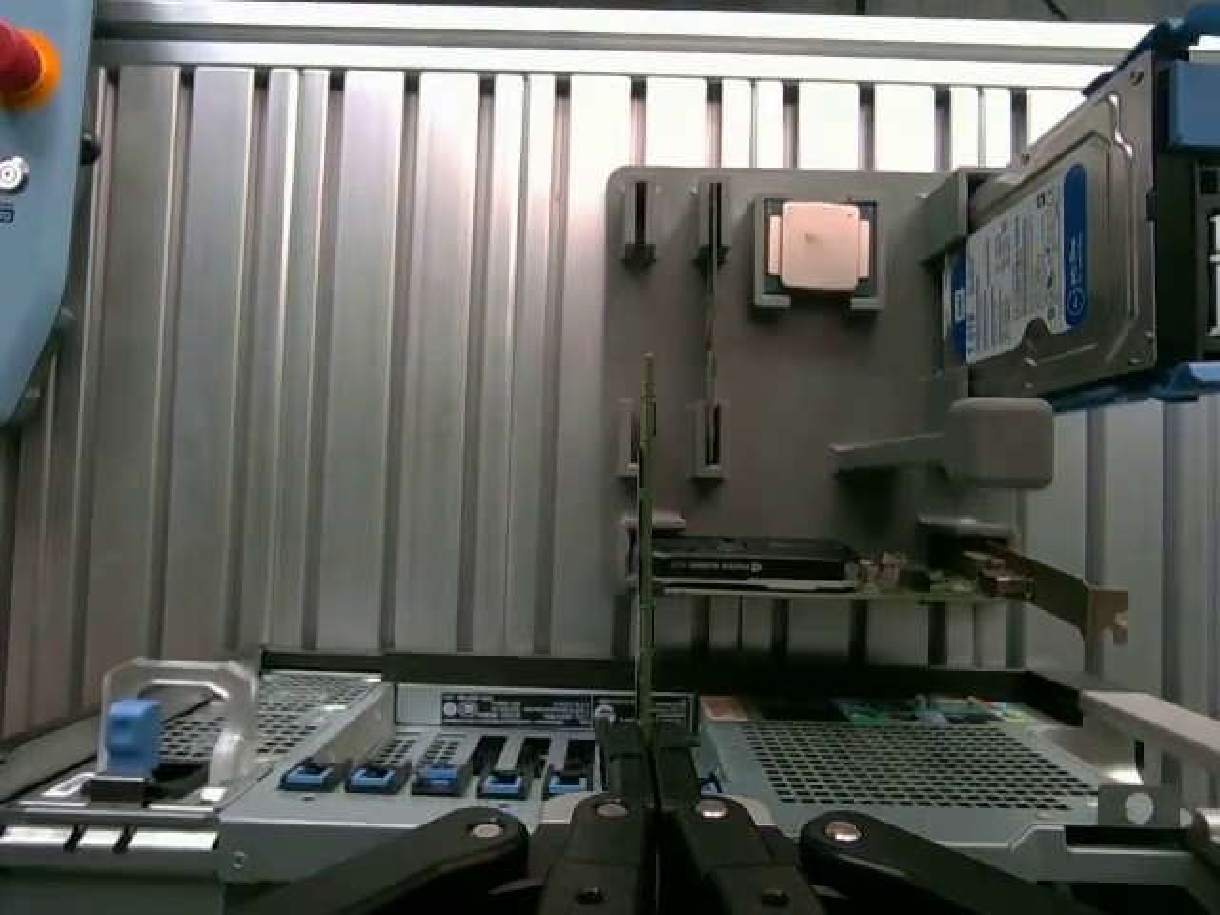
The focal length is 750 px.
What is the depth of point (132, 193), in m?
0.389
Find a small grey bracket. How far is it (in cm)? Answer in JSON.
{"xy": [641, 195], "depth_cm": 36.2}
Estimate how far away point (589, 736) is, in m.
0.348
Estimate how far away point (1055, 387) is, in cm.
27.9
